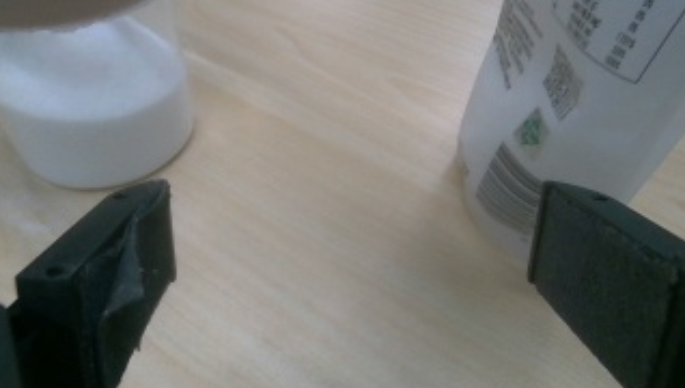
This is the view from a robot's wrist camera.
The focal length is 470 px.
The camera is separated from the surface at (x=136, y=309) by 7.6 cm.
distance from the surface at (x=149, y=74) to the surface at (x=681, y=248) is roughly 16.5 cm
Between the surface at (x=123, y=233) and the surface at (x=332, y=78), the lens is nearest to the surface at (x=123, y=233).
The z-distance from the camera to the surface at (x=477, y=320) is 16.9 cm.
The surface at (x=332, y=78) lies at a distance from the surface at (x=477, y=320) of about 14.6 cm.
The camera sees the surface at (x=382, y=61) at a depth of 26.8 cm.
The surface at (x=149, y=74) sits 16.9 cm from the camera.
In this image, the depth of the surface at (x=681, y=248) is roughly 7.3 cm.
